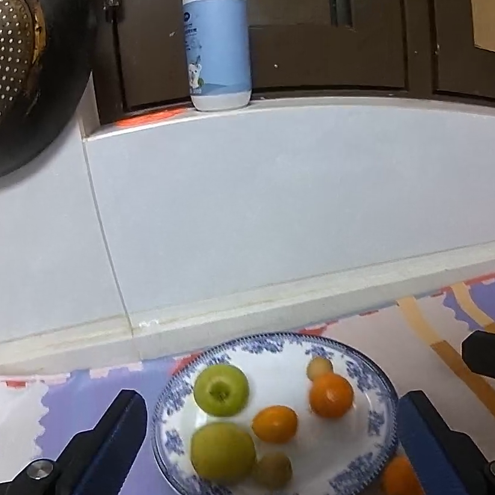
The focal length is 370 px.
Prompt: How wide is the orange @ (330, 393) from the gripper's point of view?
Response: I'd put it at 38 millimetres.

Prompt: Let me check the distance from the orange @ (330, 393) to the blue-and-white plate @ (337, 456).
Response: About 53 millimetres.

